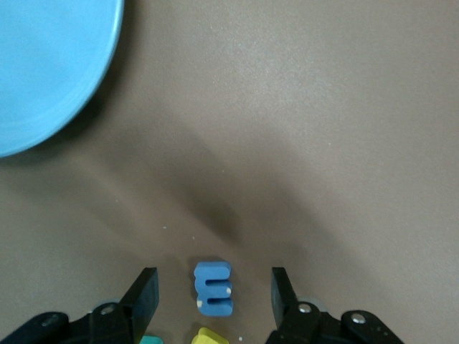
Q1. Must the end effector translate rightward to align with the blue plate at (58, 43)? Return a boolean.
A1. false

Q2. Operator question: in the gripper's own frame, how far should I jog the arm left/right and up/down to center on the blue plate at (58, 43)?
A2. left: 9.2 centimetres, up: 14.0 centimetres

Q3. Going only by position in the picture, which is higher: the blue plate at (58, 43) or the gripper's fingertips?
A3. the blue plate at (58, 43)

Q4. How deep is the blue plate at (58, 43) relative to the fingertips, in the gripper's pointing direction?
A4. 1.1 centimetres

